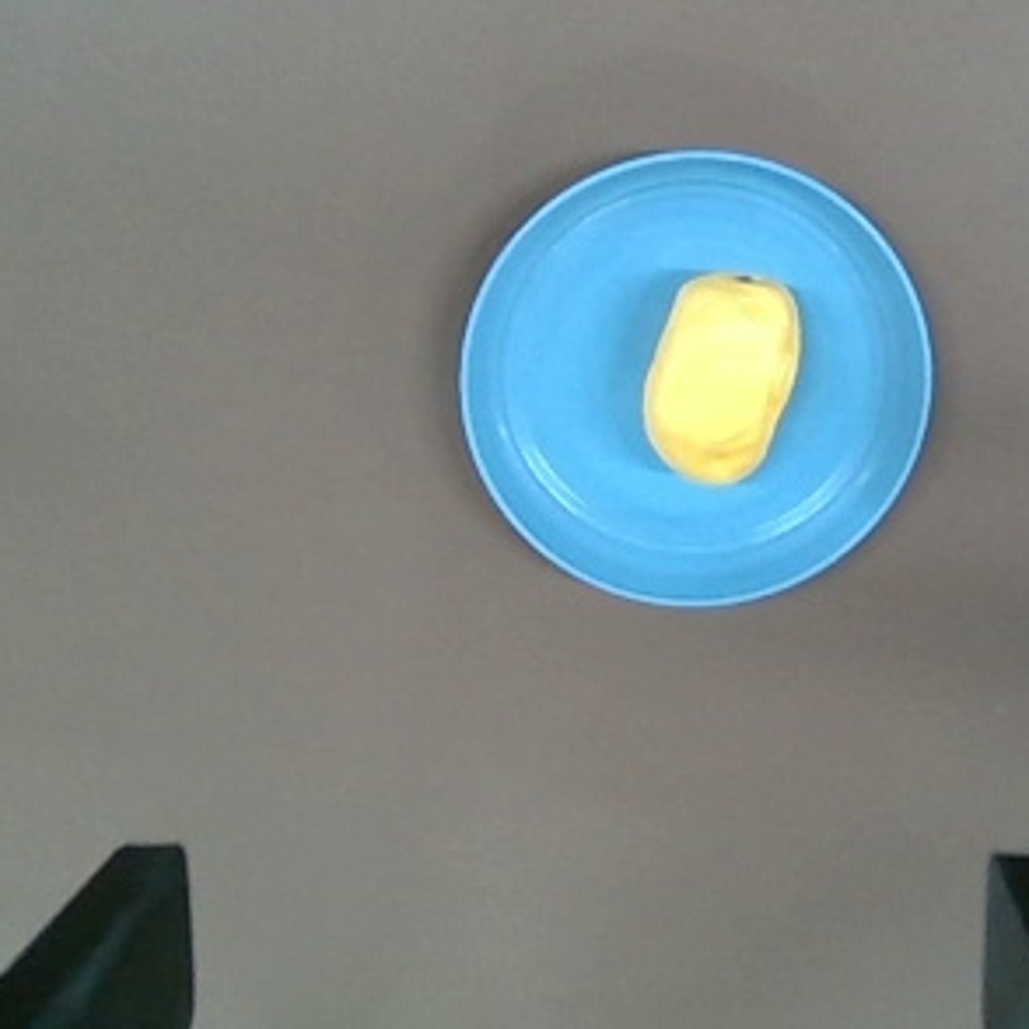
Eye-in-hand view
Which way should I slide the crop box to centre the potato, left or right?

right

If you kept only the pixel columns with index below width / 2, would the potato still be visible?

no

